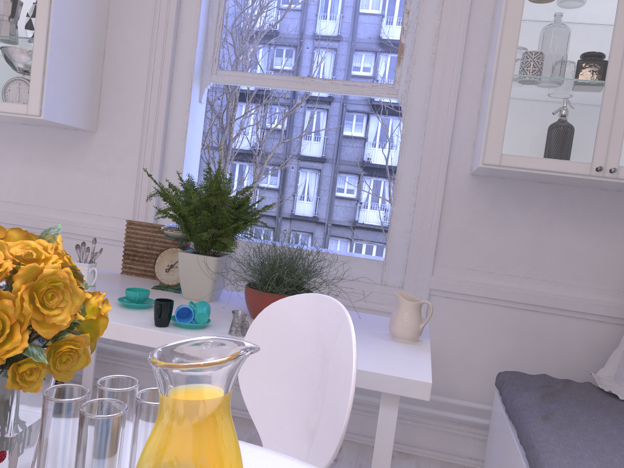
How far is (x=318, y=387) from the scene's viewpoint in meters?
1.15

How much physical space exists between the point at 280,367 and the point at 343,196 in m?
4.62

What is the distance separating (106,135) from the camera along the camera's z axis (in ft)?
8.74

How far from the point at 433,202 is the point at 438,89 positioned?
489 mm

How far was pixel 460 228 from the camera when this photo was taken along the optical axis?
2.34 metres

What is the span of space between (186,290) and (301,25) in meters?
1.41

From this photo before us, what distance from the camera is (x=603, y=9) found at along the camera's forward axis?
183 cm

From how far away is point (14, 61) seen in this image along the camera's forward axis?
230cm

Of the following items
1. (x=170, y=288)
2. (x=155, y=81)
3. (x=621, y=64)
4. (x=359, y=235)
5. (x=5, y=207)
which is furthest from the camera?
(x=359, y=235)

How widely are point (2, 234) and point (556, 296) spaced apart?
84.0 inches

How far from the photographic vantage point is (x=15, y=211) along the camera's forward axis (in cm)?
278

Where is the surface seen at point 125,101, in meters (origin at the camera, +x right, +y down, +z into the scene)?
(-0.91, -0.65, 2.63)

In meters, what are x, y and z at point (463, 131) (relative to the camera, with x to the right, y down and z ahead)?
(0.65, -0.44, 2.32)

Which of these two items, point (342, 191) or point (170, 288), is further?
point (342, 191)

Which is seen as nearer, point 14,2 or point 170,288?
point 170,288

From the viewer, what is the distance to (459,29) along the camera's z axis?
230 cm

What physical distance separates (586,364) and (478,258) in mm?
618

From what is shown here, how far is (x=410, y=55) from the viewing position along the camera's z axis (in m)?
2.48

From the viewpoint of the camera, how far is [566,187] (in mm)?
2244

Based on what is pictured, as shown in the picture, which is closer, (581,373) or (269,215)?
(581,373)

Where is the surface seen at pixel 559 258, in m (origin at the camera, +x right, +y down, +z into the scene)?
(1.04, 0.10, 2.26)

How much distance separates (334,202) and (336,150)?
1.82ft

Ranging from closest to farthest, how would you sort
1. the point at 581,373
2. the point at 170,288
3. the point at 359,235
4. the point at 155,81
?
the point at 170,288, the point at 581,373, the point at 155,81, the point at 359,235
